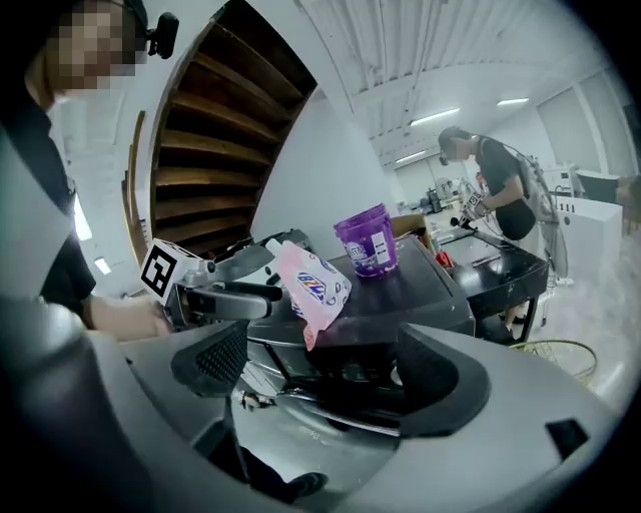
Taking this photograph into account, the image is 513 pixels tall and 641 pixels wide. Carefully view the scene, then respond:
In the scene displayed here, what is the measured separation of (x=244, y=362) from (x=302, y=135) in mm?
1817

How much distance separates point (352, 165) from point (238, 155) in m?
1.066

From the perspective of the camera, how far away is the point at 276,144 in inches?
55.66

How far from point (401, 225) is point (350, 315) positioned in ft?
3.003

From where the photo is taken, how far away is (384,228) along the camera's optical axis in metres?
0.369

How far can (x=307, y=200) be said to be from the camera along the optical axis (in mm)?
1562

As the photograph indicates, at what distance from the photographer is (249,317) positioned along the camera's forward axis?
146mm

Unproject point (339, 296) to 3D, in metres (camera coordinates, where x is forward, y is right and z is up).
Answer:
(0.293, 0.034, -0.086)

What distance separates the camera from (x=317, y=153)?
1.388 meters

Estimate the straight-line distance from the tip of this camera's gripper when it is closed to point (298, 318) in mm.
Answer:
257

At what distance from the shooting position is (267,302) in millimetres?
154

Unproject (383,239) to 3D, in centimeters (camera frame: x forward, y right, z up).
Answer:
(37.5, 15.7, 3.3)

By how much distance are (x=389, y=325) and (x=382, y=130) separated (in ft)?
12.353

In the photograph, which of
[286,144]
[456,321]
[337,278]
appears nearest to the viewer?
[456,321]

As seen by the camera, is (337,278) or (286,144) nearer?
(337,278)

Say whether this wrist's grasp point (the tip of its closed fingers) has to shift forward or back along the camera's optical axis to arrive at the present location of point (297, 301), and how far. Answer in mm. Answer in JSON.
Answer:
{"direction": "forward", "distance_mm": 114}

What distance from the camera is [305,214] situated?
161.5cm

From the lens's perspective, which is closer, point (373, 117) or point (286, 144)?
point (286, 144)

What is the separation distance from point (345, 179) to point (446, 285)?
143.4cm

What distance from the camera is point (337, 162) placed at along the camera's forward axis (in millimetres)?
1384

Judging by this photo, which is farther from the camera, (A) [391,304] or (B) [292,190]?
(B) [292,190]

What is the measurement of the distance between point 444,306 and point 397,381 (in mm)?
134

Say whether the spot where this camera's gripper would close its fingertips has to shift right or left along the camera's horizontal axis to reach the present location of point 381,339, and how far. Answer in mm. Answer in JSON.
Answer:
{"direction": "right", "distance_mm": 92}

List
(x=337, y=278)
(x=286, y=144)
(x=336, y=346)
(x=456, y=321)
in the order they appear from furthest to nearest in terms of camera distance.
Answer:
(x=286, y=144), (x=337, y=278), (x=336, y=346), (x=456, y=321)

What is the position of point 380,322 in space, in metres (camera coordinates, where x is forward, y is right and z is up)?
(0.227, 0.095, -0.114)

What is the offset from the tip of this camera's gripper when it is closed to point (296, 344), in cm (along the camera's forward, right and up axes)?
(14.5, -3.9, -11.4)

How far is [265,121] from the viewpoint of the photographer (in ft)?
3.798
